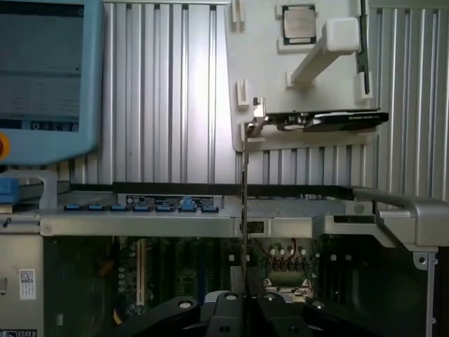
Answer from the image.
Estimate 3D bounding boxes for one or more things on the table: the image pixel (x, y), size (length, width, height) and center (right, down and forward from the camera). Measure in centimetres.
1. white plastic holder: [340, 36], [3.1, 3.1, 15.0], [10.3, -11.9, 32.1] cm
2. white plastic holder: [242, 86], [3.8, 1.7, 2.7], [2.4, -10.1, 38.1] cm

